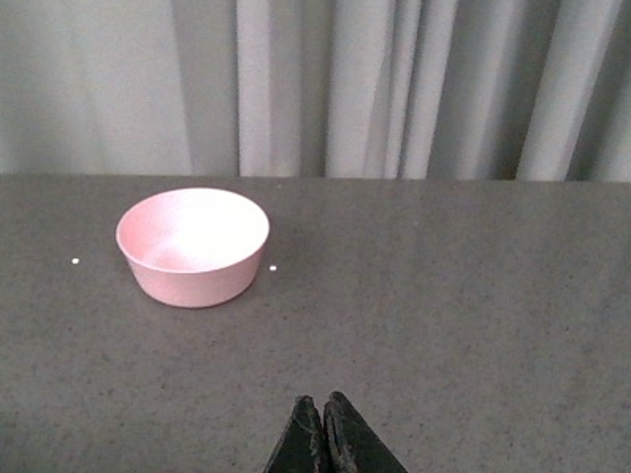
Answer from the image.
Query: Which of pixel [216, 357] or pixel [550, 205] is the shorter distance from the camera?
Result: Pixel [216, 357]
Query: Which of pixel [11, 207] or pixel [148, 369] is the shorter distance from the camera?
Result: Pixel [148, 369]
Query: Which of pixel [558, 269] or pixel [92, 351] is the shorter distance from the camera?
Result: Pixel [92, 351]
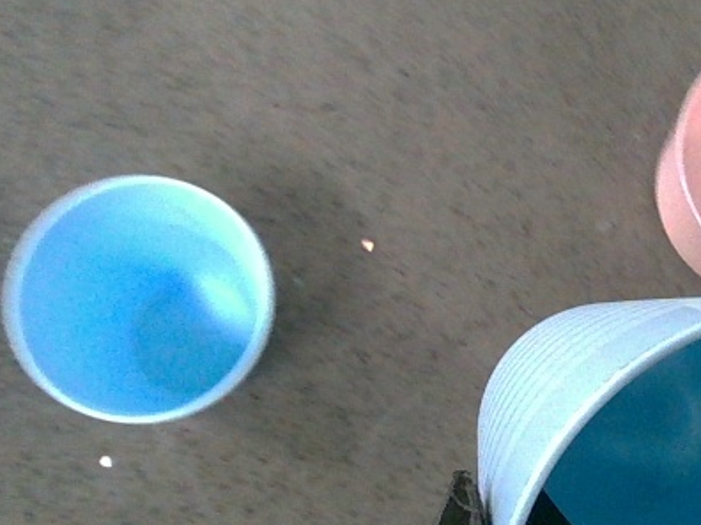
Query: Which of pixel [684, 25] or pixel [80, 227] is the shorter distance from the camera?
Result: Pixel [80, 227]
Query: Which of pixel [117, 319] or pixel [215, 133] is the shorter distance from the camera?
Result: Pixel [117, 319]
